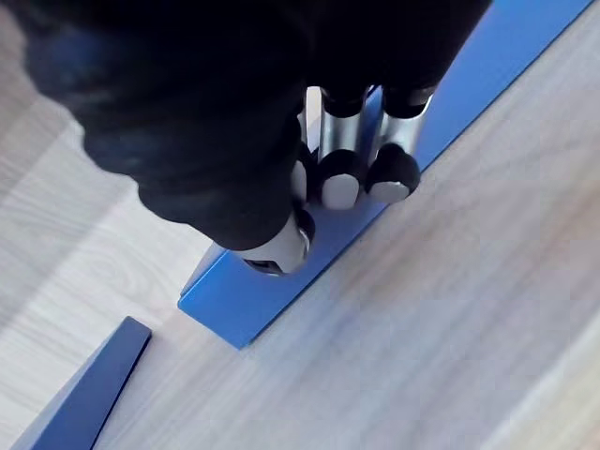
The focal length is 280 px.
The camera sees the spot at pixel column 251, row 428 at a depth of 4 inches.
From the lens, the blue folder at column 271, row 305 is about 6 inches away.
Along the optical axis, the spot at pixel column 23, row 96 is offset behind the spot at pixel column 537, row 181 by 8 inches.
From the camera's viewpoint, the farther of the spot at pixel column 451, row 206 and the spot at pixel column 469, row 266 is the spot at pixel column 451, row 206.
